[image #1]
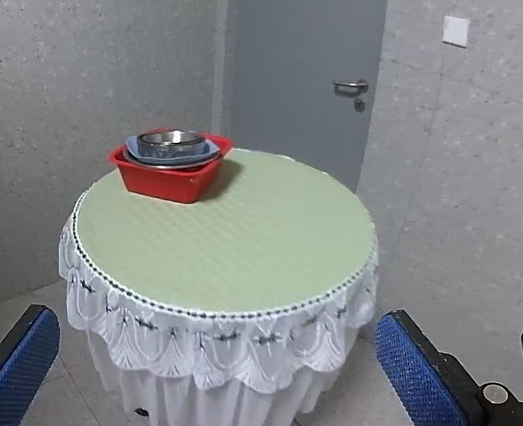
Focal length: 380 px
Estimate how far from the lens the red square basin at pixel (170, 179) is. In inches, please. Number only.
26
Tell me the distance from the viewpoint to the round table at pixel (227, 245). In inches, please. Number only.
24
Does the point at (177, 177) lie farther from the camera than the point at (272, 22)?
No.
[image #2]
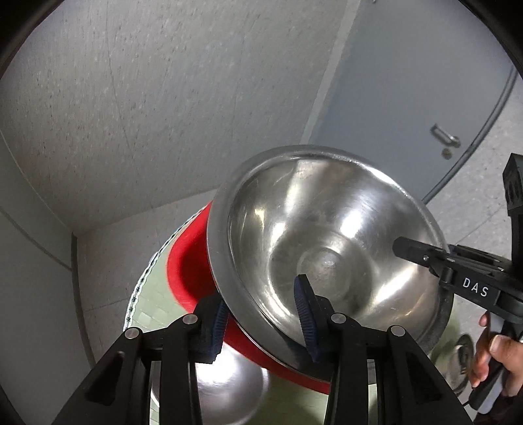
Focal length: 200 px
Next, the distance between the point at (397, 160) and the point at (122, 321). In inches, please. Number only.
60
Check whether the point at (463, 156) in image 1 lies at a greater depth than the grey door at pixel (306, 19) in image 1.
No.
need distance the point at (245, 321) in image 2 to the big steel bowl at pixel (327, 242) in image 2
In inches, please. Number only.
6
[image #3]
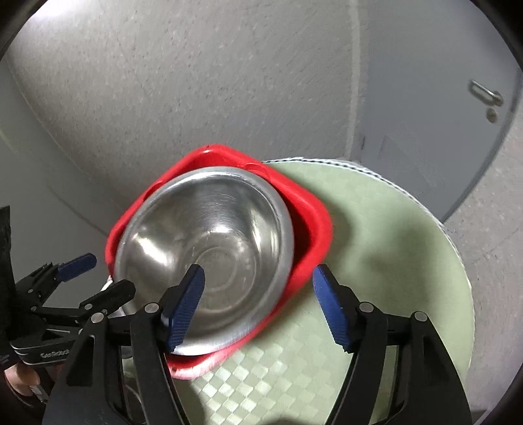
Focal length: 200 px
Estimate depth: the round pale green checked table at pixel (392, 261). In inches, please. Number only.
7
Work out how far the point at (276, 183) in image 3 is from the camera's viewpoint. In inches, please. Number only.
7
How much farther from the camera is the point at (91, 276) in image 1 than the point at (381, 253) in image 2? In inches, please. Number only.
13
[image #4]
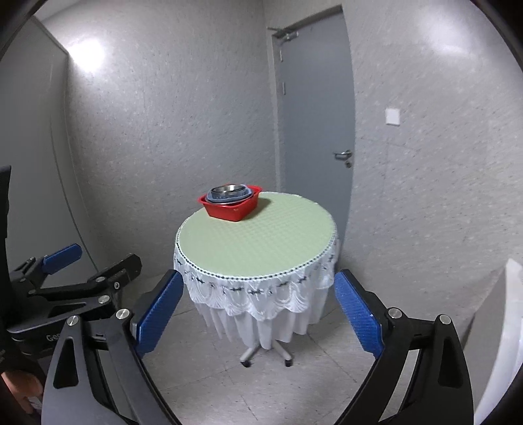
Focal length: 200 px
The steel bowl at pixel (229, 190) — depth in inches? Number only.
31
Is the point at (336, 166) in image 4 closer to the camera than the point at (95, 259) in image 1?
No.
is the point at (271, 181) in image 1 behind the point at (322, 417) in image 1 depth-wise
No.
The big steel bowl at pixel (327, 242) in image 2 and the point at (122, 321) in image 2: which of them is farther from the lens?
point at (122, 321) in image 2
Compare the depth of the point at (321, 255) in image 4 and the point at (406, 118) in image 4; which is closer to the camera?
point at (321, 255) in image 4
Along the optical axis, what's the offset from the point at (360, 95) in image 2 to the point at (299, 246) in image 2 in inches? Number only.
-20
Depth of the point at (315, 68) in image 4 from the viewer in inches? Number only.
41
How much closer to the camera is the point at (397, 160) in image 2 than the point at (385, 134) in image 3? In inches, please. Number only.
7
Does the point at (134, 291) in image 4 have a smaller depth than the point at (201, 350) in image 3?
No.
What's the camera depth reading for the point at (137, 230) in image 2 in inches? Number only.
41
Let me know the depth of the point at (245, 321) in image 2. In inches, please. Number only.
3
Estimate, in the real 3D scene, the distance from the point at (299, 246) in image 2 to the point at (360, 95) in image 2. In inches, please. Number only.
35
